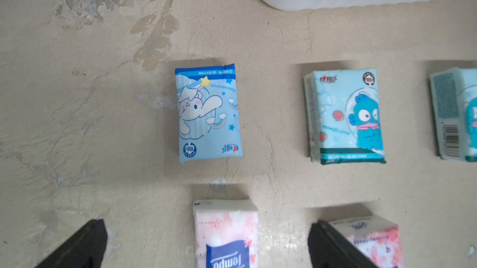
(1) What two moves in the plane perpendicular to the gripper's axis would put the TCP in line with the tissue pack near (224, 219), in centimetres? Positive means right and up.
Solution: 1.1, -5.3
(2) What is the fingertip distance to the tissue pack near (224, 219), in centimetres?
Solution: 7.0
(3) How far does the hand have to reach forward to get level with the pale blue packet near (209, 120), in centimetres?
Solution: 8.4
